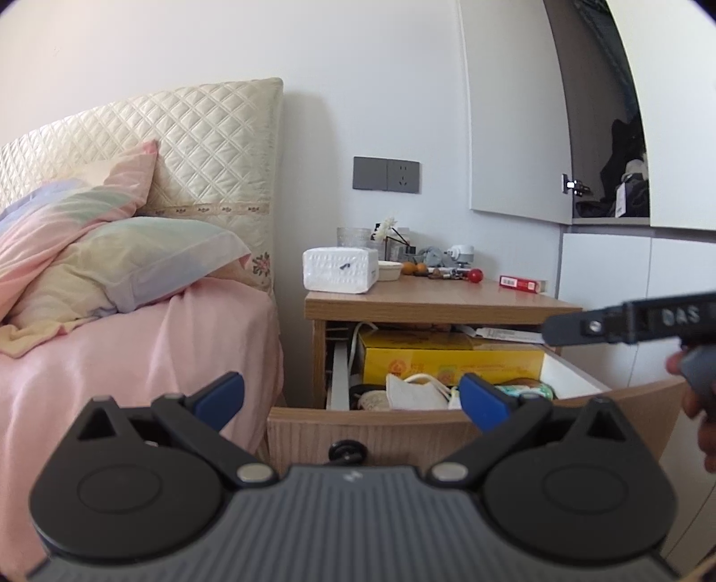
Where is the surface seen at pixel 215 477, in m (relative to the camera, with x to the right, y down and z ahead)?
(-0.028, 0.036, 0.054)

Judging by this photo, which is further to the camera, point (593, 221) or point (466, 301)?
point (593, 221)

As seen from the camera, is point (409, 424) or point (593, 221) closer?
point (409, 424)

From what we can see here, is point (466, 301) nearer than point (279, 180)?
Yes

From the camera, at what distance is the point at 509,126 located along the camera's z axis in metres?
0.758

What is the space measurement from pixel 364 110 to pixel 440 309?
619mm

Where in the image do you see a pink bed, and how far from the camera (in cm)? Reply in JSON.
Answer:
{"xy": [134, 349], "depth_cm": 23.7}

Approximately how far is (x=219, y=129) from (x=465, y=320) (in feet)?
2.067

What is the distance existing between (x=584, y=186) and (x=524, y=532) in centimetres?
106.7

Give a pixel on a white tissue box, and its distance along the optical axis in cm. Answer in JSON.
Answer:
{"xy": [340, 270], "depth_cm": 42.5}

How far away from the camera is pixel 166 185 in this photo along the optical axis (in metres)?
0.617

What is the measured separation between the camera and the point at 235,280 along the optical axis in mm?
665

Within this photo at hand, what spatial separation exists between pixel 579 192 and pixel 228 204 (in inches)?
37.58

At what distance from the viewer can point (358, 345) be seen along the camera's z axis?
1.391ft

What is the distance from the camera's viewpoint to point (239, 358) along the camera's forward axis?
378 mm

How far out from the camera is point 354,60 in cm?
72.2

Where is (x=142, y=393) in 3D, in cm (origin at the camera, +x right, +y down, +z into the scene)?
(-15.8, 7.1, 20.1)

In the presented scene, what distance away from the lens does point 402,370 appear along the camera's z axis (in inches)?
15.43

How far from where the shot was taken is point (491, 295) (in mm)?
466
